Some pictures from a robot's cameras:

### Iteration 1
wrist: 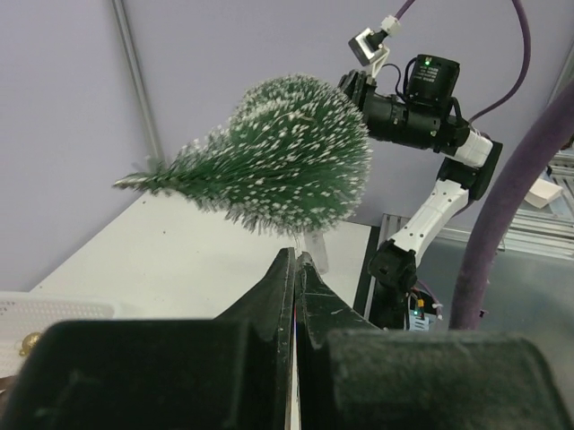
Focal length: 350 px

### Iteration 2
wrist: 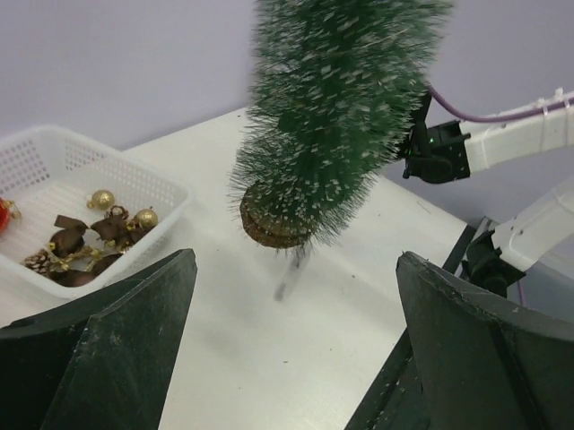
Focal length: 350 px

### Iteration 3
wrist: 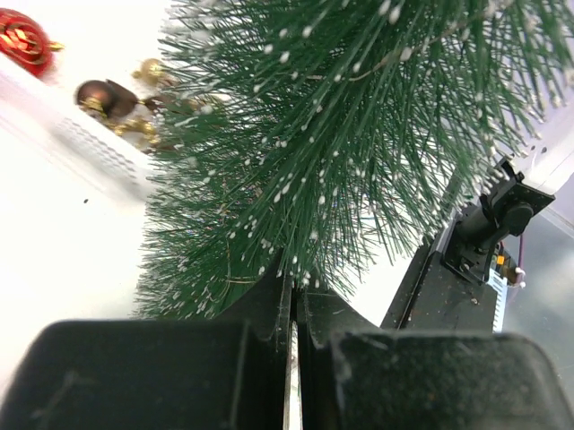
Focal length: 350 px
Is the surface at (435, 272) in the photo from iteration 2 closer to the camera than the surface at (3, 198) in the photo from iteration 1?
yes
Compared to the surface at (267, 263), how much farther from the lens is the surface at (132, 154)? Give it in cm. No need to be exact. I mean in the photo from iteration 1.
18
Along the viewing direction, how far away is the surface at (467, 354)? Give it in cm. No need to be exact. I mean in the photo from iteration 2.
9
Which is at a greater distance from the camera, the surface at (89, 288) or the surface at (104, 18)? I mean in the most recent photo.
surface at (104, 18)
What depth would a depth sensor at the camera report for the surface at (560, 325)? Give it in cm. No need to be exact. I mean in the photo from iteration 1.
71
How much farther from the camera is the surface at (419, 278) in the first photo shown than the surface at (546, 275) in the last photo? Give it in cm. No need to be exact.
19
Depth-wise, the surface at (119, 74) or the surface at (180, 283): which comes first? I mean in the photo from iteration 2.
surface at (180, 283)
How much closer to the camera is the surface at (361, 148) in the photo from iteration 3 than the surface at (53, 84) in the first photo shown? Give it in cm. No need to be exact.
67
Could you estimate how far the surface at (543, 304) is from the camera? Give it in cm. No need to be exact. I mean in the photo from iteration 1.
75
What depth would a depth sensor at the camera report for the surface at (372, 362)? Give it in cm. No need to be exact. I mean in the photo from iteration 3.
3
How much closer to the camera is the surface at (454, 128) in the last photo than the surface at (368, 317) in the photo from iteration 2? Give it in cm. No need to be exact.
51
